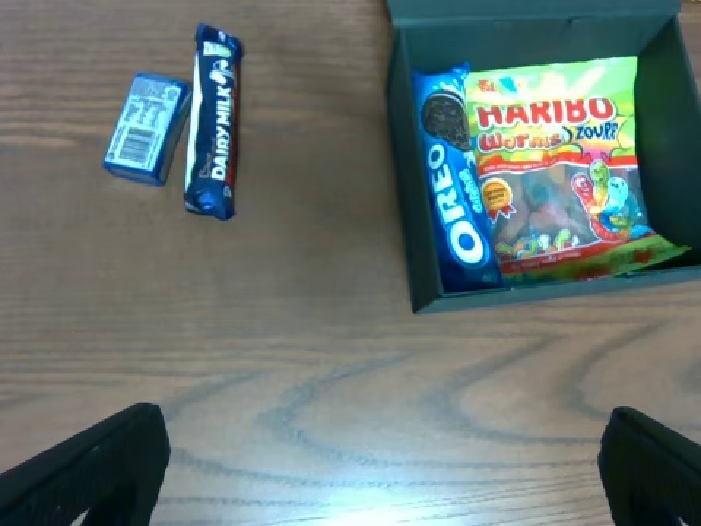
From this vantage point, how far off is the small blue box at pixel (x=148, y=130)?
347 mm, roughly.
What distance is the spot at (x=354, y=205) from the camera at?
Roughly 362 mm.
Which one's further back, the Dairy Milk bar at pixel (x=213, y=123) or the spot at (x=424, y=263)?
I think the Dairy Milk bar at pixel (x=213, y=123).
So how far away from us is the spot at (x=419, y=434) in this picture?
328 mm from the camera.
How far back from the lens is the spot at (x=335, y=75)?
That's 385 mm.
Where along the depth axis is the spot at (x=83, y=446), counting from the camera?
It's about 76 mm away.
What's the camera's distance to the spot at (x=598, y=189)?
Close to 348 mm.
